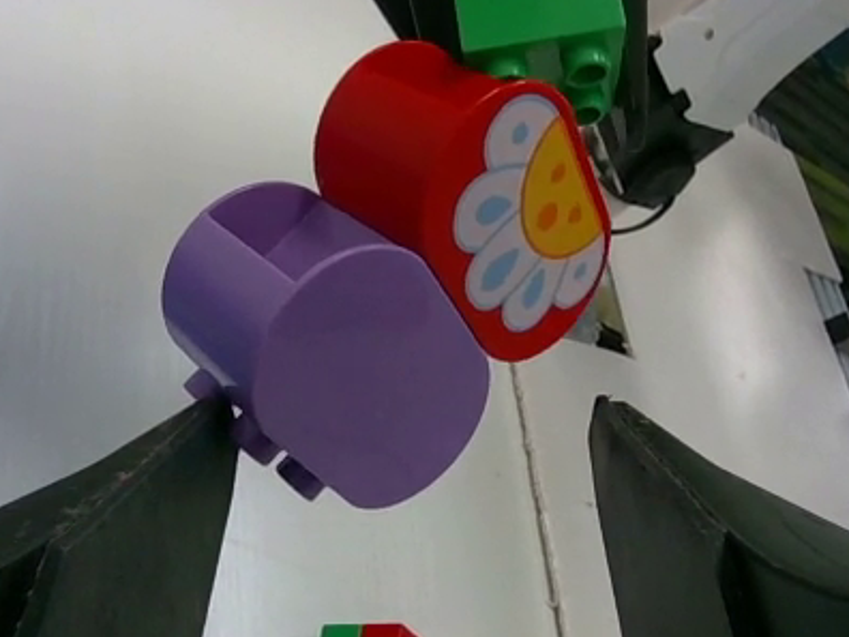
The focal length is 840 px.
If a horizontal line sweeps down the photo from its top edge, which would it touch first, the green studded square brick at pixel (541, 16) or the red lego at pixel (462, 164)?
the green studded square brick
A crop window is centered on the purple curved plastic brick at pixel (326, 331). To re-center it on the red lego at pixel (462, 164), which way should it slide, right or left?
right
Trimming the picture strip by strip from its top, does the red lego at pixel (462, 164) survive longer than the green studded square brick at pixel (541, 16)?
yes
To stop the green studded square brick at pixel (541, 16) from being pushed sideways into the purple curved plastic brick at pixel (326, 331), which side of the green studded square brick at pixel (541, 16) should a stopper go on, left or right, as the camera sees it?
left
